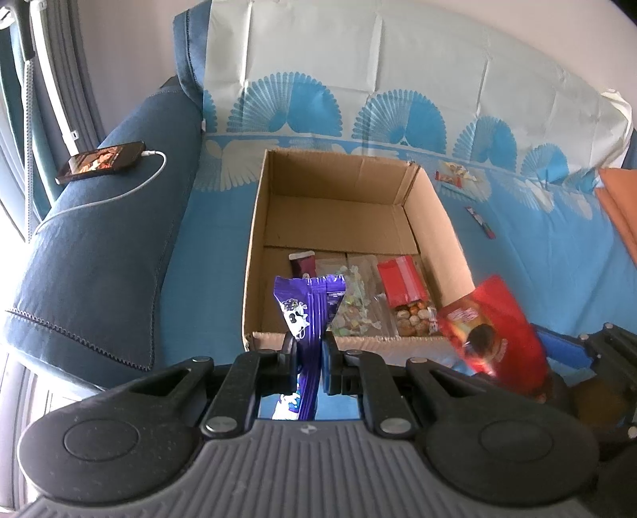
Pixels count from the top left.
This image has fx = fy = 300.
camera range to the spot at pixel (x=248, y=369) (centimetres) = 8.7
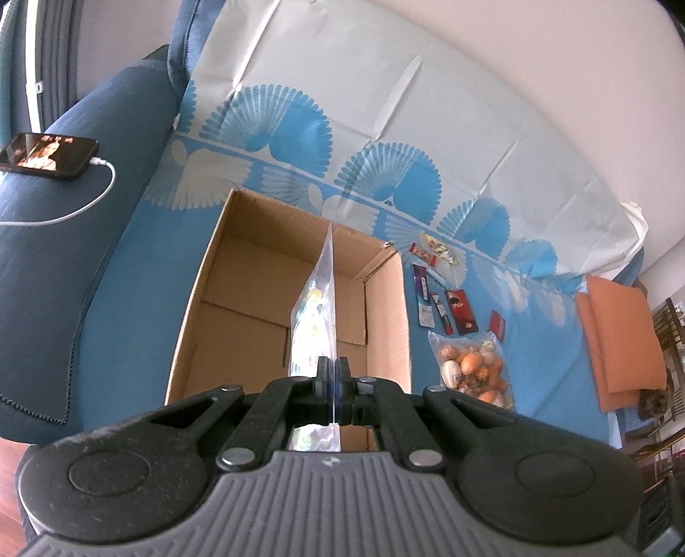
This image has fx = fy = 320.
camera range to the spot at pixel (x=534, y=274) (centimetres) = 95.8
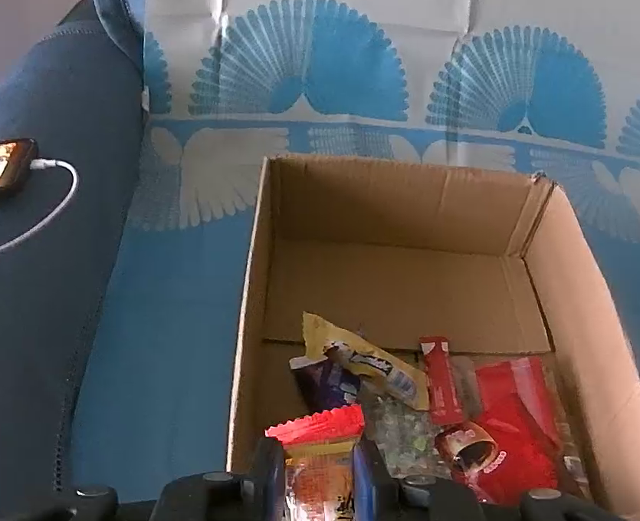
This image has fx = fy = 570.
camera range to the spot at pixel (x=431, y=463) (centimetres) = 40.2
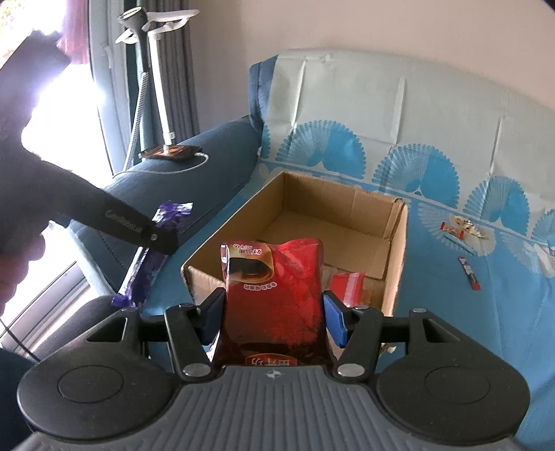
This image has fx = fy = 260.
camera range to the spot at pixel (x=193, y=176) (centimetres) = 57.3
